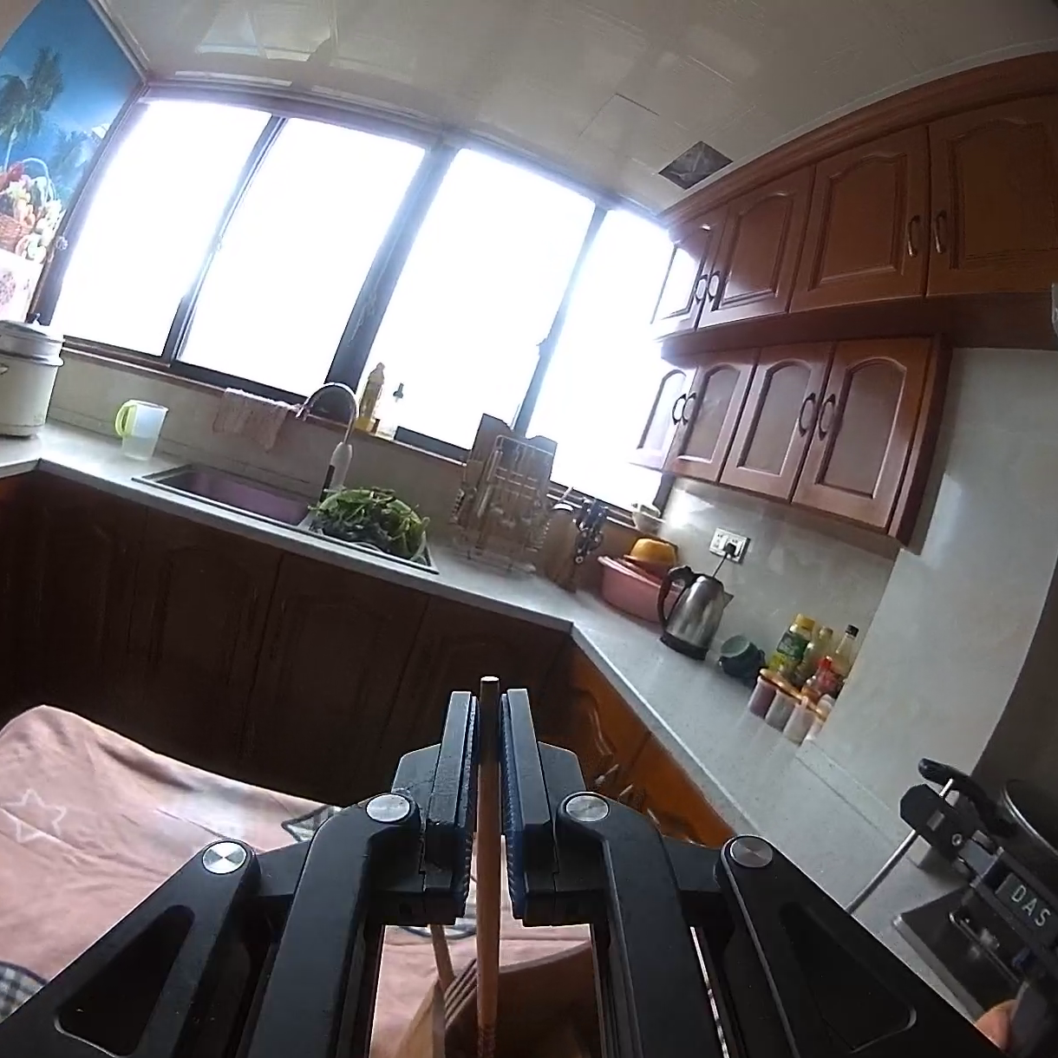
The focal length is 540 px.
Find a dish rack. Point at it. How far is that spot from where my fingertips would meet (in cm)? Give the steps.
Where the fingertips would meet: at (481, 708), depth ≈ 13.1 cm
Dish rack: at (500, 503), depth ≈ 159.3 cm
Ahead = object depth - fingertip depth = 159.3 - 13.1 = 146.2 cm
Right of the fingertips ≈ 5.5 cm
Down from the fingertips ≈ -23.0 cm
Straight-line distance = sqrt(ahead^2 + right^2 + down^2) = sqrt(146.2^2 + 5.5^2 + (-23.0)^2) = 148.1 cm
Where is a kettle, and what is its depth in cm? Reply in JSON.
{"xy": [693, 620], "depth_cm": 140.1}
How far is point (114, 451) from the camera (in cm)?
129.0
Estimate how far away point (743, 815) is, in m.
0.607
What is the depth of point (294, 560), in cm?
115.8
